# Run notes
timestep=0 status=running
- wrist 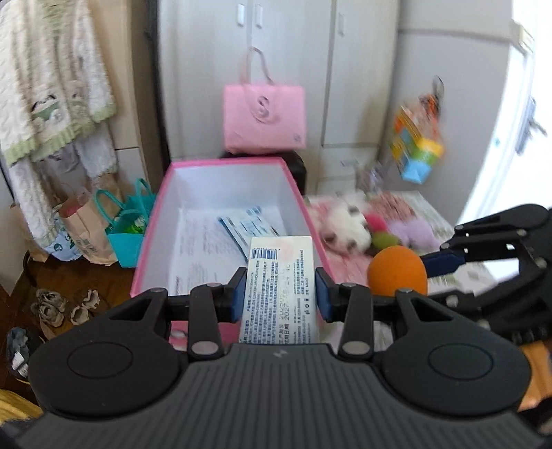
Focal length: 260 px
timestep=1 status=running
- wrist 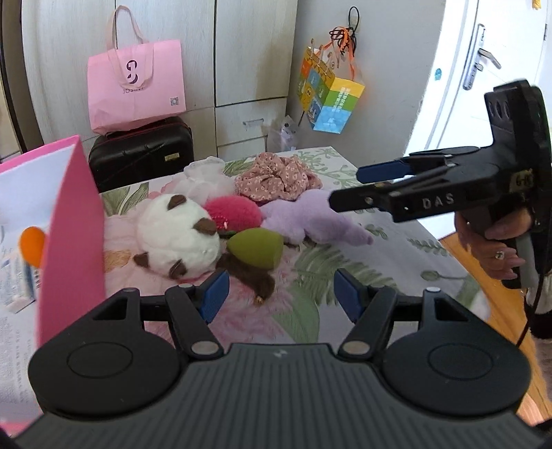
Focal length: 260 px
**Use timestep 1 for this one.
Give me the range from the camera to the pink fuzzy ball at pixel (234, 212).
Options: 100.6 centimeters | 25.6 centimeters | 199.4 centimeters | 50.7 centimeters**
25.6 centimeters

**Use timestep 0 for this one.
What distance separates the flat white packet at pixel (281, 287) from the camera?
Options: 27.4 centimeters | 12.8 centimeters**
12.8 centimeters

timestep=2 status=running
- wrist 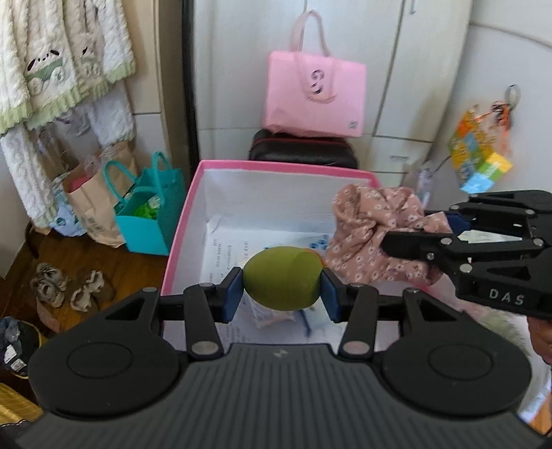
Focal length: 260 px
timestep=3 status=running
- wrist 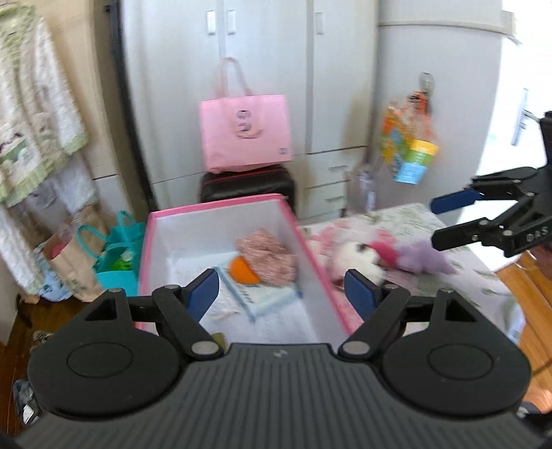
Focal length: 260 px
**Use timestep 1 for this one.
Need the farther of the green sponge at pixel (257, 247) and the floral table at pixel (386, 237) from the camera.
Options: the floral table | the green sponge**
the floral table

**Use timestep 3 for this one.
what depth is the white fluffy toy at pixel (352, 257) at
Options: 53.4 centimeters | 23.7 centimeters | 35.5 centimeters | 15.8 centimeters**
35.5 centimeters

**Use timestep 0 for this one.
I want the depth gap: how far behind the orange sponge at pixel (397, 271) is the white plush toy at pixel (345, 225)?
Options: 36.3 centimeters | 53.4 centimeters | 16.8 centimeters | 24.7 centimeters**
24.7 centimeters

